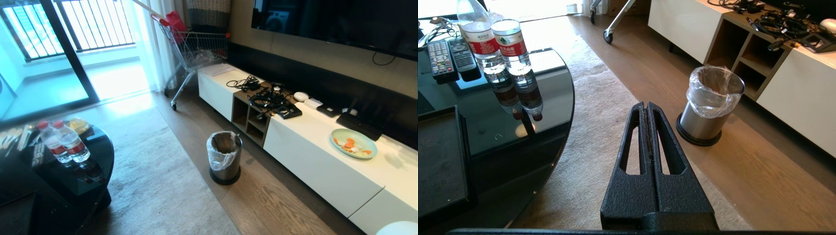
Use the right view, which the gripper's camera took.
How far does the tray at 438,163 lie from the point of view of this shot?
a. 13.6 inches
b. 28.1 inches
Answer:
a
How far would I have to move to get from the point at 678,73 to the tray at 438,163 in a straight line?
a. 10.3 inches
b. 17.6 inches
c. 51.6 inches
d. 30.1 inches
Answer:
c
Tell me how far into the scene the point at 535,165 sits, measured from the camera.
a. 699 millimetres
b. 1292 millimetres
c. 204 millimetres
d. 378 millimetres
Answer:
d
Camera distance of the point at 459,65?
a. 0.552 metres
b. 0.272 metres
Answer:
a
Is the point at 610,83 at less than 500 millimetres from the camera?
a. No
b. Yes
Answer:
a
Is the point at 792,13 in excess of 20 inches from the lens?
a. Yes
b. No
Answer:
a
